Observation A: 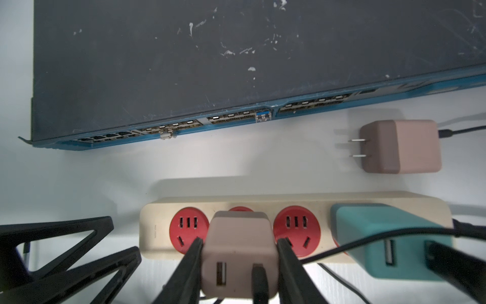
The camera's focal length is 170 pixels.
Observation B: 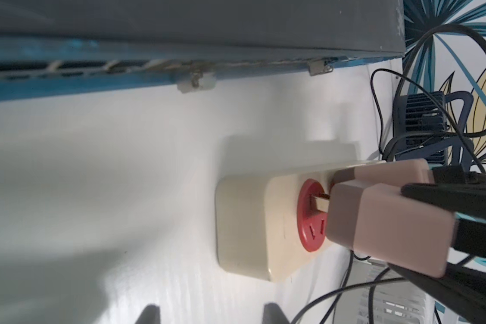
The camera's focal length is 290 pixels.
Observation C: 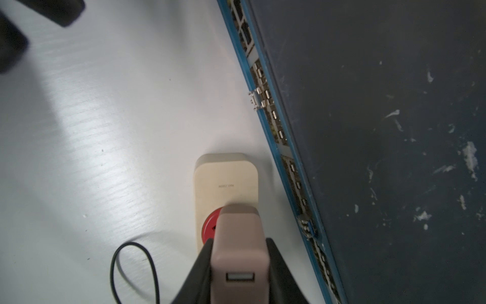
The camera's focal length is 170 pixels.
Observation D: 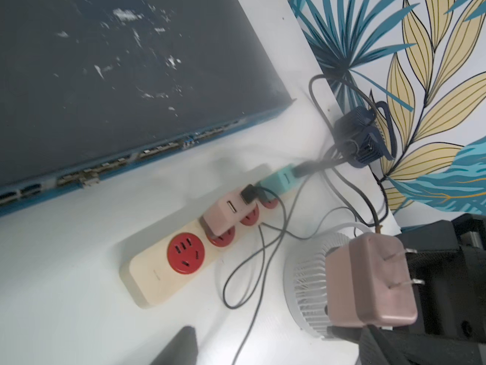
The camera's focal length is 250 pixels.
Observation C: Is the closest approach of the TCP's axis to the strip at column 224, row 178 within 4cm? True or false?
True.
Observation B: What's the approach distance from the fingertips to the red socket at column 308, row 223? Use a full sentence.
The fingertips would come level with the red socket at column 308, row 223 after a forward move of 5.8cm.
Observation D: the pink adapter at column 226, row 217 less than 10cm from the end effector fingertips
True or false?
False.
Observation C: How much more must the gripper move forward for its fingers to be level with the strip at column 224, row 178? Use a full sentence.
Only counting the approach direction, the strip at column 224, row 178 is forward of the fingertip plane by 3.2cm.
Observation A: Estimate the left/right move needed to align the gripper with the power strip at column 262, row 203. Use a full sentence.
The left-right offset of the power strip at column 262, row 203 with respect to the end effector is 1.9cm right.
